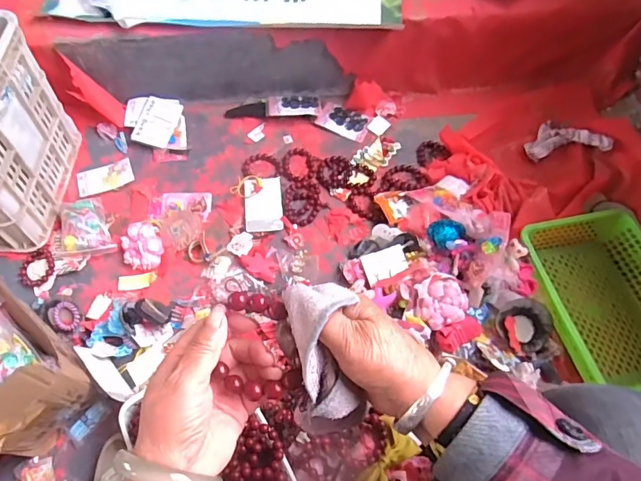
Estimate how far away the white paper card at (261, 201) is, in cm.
98.4
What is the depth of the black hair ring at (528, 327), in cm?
80.3
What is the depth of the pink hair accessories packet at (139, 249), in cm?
92.6
